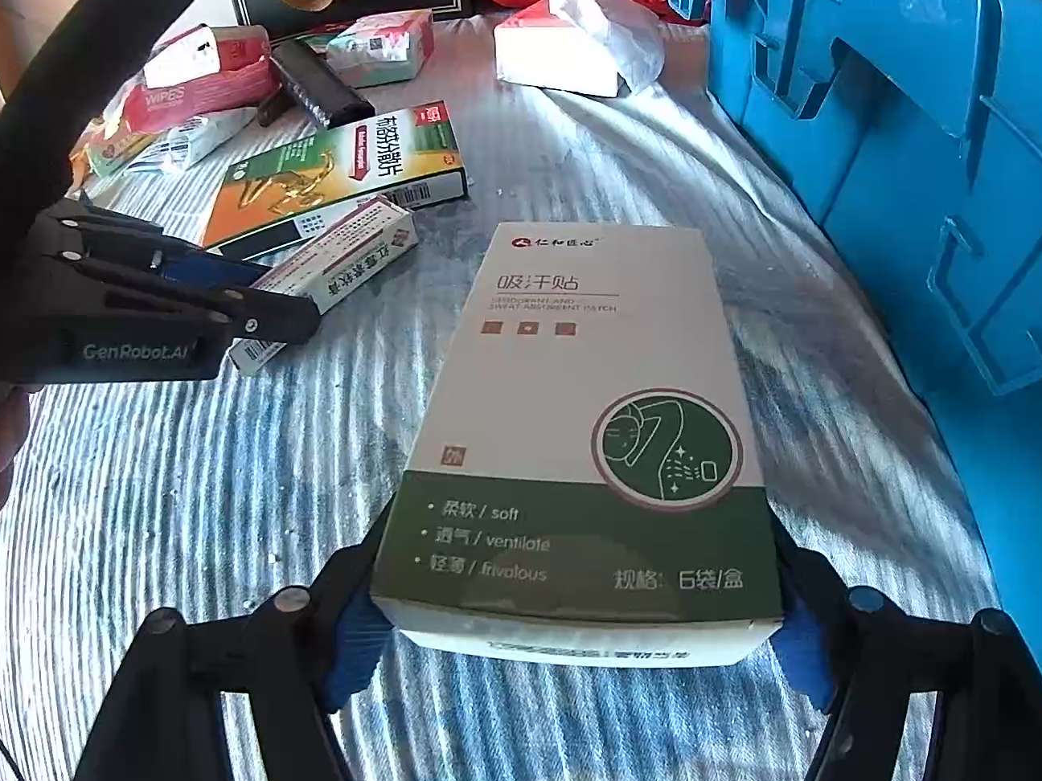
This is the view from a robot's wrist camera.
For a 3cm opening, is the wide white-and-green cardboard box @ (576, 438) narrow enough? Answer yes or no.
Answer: no
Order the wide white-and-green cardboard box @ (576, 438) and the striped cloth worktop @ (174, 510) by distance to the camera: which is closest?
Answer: wide white-and-green cardboard box
